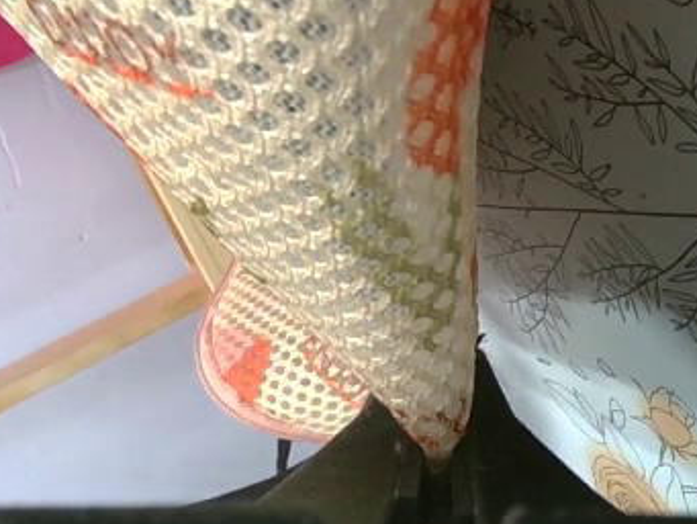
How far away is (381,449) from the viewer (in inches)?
3.75

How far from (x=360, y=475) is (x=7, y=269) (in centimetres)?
75.4

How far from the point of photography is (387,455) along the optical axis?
93 millimetres

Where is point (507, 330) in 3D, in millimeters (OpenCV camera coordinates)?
(45, 19, 225)

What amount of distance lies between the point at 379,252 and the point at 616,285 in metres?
0.095

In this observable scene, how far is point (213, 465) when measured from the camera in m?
0.863

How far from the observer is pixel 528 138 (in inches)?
6.25

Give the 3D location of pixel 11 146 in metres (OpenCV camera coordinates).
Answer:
(-0.296, -0.103, 0.752)

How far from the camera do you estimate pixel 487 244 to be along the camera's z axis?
208mm

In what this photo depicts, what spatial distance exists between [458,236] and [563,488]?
2.8cm

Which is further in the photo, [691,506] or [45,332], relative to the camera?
[45,332]

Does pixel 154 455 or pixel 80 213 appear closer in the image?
pixel 80 213

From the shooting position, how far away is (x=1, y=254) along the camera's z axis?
770 mm

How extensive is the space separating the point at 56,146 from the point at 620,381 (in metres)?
0.683

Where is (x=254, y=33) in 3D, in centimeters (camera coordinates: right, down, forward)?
(-0.7, -1.6, 5.9)

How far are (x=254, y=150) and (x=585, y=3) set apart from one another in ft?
0.247

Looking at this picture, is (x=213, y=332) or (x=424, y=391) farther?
(x=213, y=332)

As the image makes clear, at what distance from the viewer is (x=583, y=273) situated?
165mm

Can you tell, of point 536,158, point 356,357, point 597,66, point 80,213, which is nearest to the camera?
point 356,357

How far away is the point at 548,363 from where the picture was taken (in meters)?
0.209

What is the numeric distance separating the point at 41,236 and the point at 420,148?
76.4cm

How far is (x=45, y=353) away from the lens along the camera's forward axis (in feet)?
2.133

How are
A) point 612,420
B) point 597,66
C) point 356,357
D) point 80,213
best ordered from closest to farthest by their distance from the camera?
1. point 356,357
2. point 597,66
3. point 612,420
4. point 80,213
